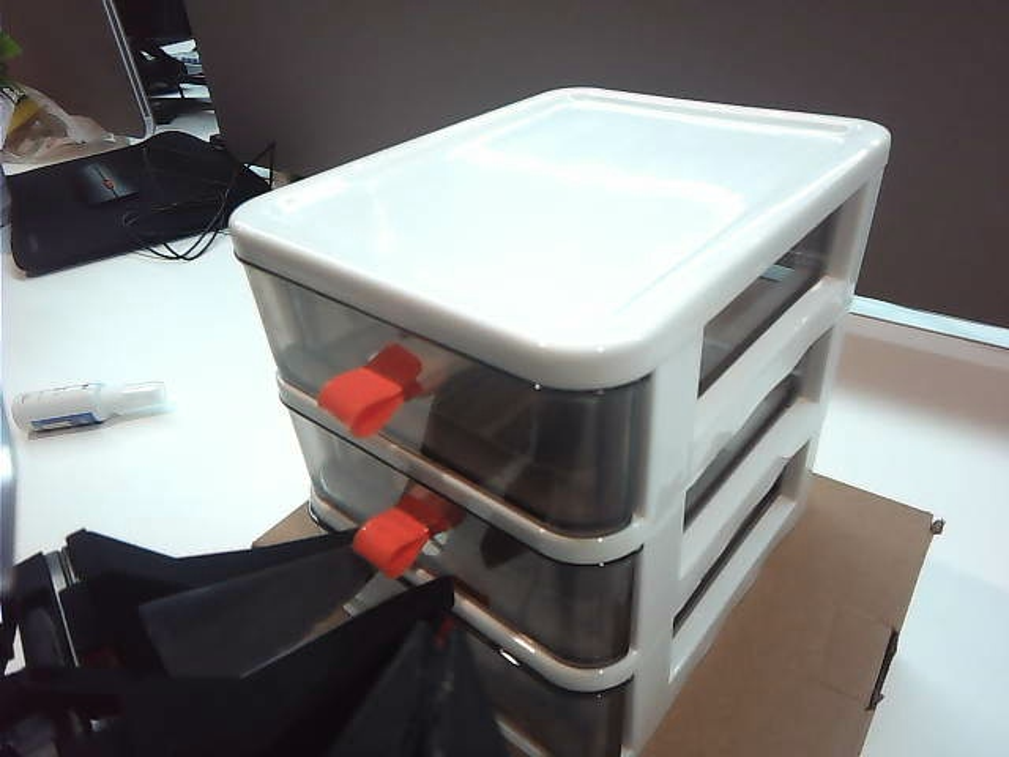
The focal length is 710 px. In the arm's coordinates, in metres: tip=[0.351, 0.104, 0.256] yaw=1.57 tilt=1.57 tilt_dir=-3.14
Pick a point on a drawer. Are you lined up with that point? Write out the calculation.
Drawer: at (568, 207)
Going straight down, the gripper lands: below the image
Error right in the image ~ 0.021 m
Error up in the image ~ 0.129 m
Image right, in the arm's axes = (cos(yaw), sin(yaw)) = (cos(1.57), sin(1.57)) = (0.001, 1.000)
Image up, in the arm's axes = (-sin(yaw), cos(yaw)) = (-1.000, 0.001)
Move = error right * image right + error up * image up = 0.021 * (0.001, 1.000) + 0.129 * (-1.000, 0.001) = (-0.129, 0.021) m
Target = tip + move = (0.351, 0.104) + (-0.129, 0.021) = (0.222, 0.125) m
Length of the move = sqrt((-0.129)**2 + 0.021**2) = 0.131 m
Lined up (within 0.02 m)? 0.131 >= 0.02, so no
